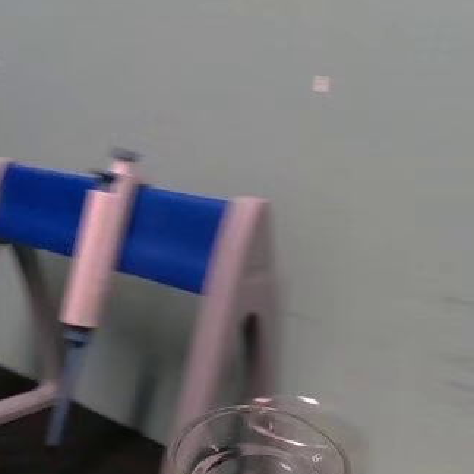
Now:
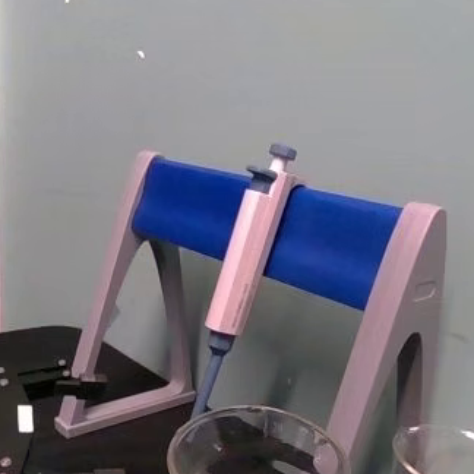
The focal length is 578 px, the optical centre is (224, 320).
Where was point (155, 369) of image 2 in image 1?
[26, 373]
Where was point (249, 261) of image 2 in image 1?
[98, 256]
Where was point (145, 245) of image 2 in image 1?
[6, 250]
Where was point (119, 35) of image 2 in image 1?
out of view
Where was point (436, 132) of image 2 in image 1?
[263, 135]
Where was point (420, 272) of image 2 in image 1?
[249, 258]
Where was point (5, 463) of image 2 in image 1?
out of view
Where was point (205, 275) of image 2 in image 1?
[68, 276]
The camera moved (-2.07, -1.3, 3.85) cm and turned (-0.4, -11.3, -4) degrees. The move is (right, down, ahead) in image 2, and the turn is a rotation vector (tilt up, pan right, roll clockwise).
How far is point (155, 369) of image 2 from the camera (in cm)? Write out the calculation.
Same point in image 1: (26, 373)
Lens distortion: small
Without the rotation = (26, 373) rotated by (0.4, 11.3, 4) degrees = (144, 357)
Parallax in y = 357 - 369 = -12 px
Pixels from centre = 357 - 320 = 37 px
Depth = (focal length · move down - pixels from centre · move ahead) / parallax = (578 · (-1.3) - 37 · 3.85) / (-12) = (-751.4 - 142.45) / (-12) = -893.85 / (-12) = 74.5 cm
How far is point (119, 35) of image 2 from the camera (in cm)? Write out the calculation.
Same point in image 1: out of view, so can't triangulate
Estimated depth ≈ 69.1 cm
